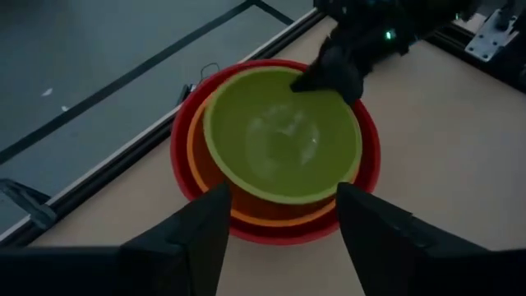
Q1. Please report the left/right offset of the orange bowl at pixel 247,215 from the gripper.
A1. Left by 3.0 cm.

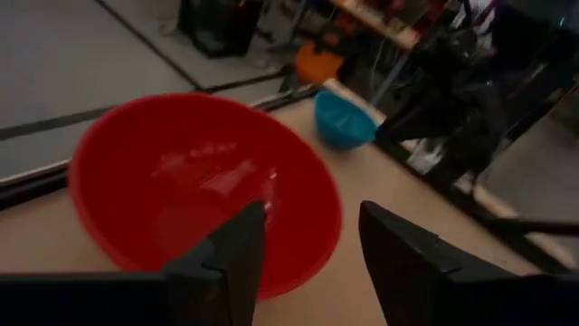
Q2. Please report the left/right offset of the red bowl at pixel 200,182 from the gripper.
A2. Left by 12.4 cm.

